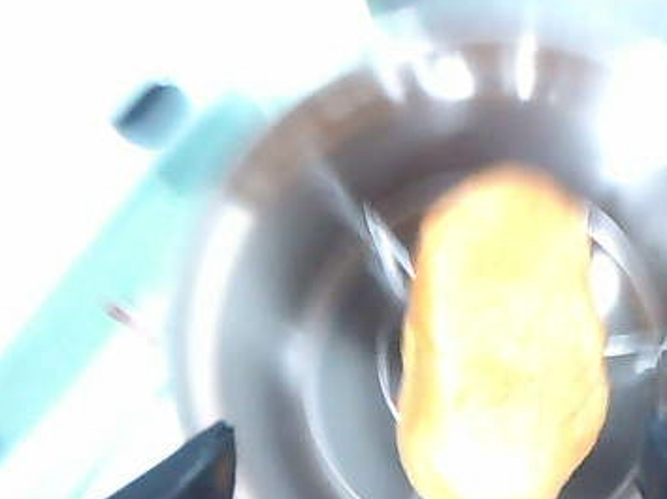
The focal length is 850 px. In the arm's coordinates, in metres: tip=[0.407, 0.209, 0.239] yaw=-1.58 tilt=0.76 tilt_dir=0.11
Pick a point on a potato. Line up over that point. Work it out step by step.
Potato: pixel (504, 377)
Spot straight below the gripper: (468, 497)
Error right in the image: about 0.008 m
Error up in the image: about 0.026 m
Image right, in the arm's axes = (cos(yaw), sin(yaw)) = (cos(-1.58), sin(-1.58)) = (-0.009, -1.000)
Image up, in the arm's axes = (-sin(yaw), cos(yaw)) = (1.000, -0.009)
Move = error right * image right + error up * image up = 0.008 * (-0.009, -1.000) + 0.026 * (1.000, -0.009) = (0.026, -0.008) m
New position = tip + move = (0.407, 0.209) + (0.026, -0.008) = (0.433, 0.201) m
Length of the move = sqrt(0.026^2 + (-0.008)^2) = 0.027 m
Lined up before moving (within 0.02 m)? 0.027 >= 0.02, so no
